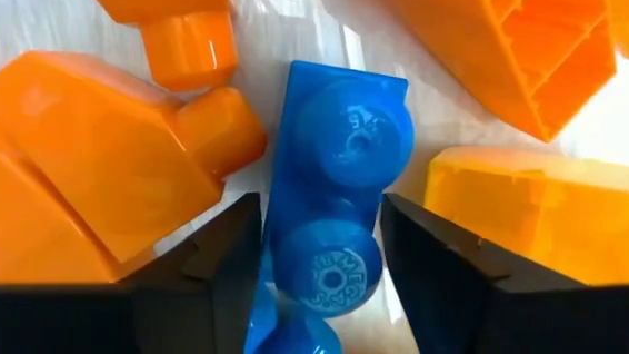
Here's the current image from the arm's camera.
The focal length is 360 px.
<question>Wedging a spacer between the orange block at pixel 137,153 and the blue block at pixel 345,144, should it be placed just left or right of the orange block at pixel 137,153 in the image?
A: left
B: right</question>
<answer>B</answer>
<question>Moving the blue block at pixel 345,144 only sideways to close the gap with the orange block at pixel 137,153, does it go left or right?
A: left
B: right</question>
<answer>A</answer>
